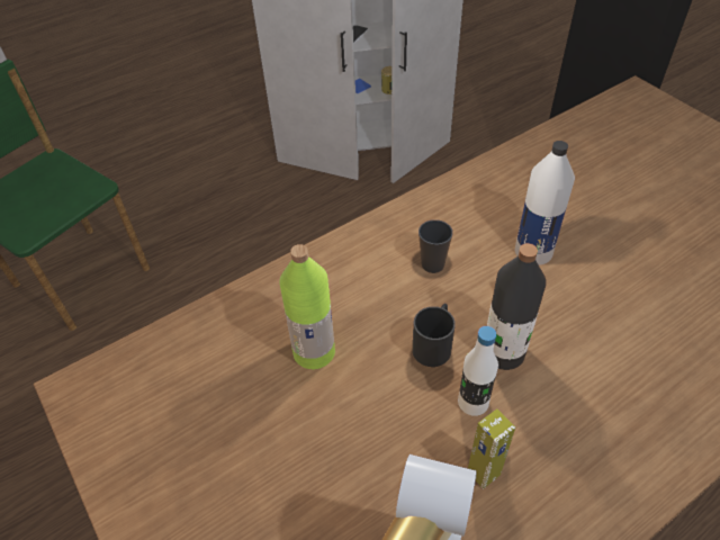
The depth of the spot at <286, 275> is 1.16 m.
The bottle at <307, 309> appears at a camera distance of 1.18 m.
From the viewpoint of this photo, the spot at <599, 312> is 1.41 m away.
